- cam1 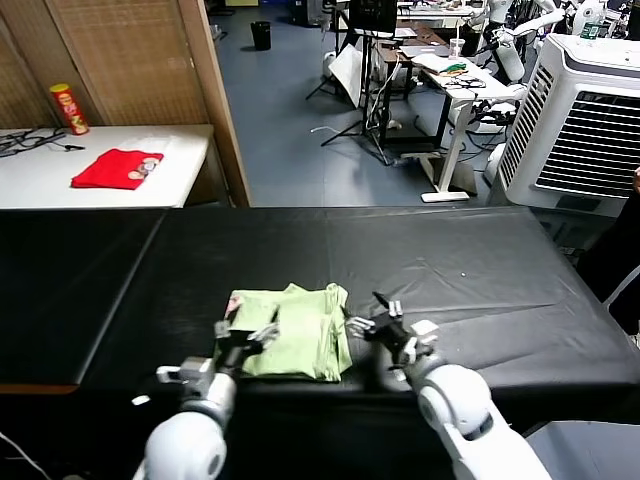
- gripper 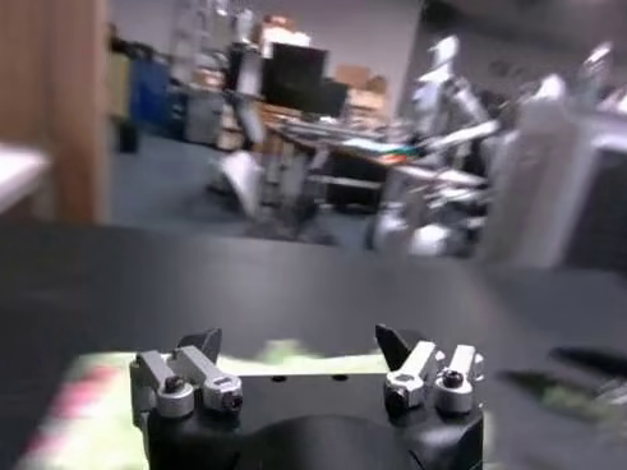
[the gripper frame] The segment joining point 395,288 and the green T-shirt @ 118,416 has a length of 0.4 m.
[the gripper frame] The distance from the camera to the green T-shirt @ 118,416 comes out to 0.3 m.
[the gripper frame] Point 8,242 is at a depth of 0.5 m.
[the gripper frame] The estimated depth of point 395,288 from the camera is 0.6 m.
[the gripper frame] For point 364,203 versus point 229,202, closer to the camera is point 229,202.
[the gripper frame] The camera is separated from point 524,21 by 6.3 m.
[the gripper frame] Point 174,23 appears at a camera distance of 6.5 m.
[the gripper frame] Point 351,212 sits 4.1 m from the camera.
